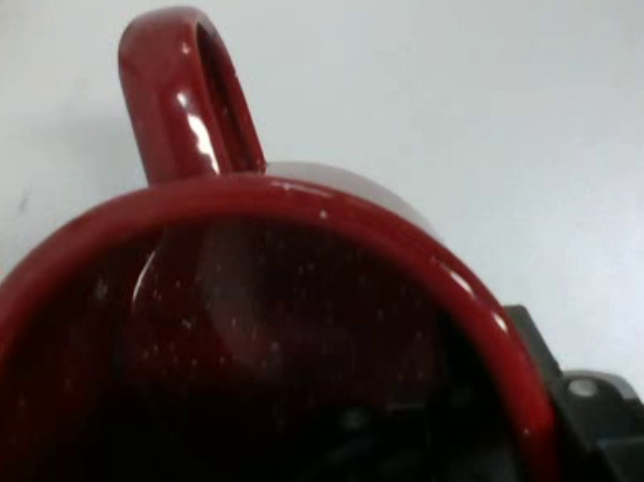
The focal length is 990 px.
What's the depth of point 180,214 in this frame? Report lengths in inches. Round it.
Answer:
6
what is distance of point 182,324 to the camera
Report lengths in inches. Round it.
Answer:
8
Of point 56,175 and point 318,273, which one is farther from the camera?
Answer:
point 56,175
How much is the distance from point 182,324 to point 531,191? Report lengths in inches. Round it.
Answer:
6
Point 555,468 vs point 384,115: is the first one nearer the camera? Reply YES or NO.
Answer:
YES
Between point 180,214 and point 318,273, how far is it? Report lengths in inches. Round it.
Answer:
3
what is distance of point 531,191 to the camera
Report lengths in inches. Round it.
Answer:
12
Distance, point 384,115 to point 56,175? Report lengths in inches. Round it.
Answer:
4
